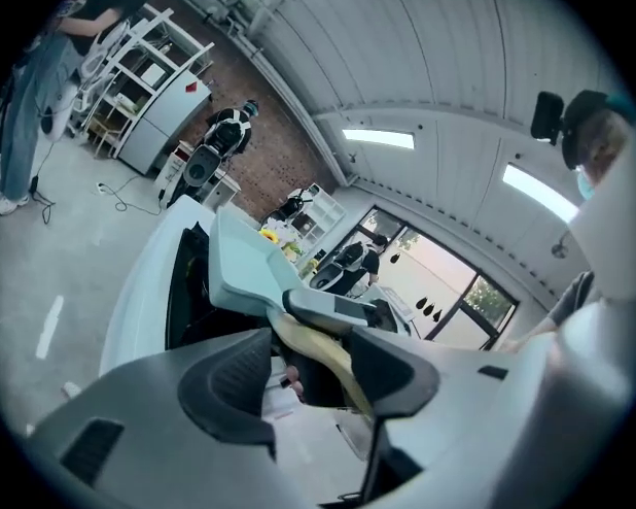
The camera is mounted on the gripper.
Checking: how far is the point at (451, 241) from my camera right now?
A: 498 cm
B: 242 cm
Answer: B
the depth at the point at (389, 197)?
A: 558 cm
B: 324 cm
Answer: B
Is it more than 900 cm from the camera to the point at (346, 208)?
A: Yes
B: No
Answer: B
Range to the point at (366, 230)?
A: 361 cm
B: 558 cm
Answer: A
Looking at this photo, what's the depth of the point at (227, 204)?
A: 595 cm
B: 282 cm
Answer: B
In this picture, how far from the camera is the point at (310, 219)?
A: 165 cm
B: 358 cm
C: 1696 cm
D: 779 cm
Answer: B
Is the point at (287, 190) at less than 210 cm from the camera?
A: No
B: Yes
Answer: A
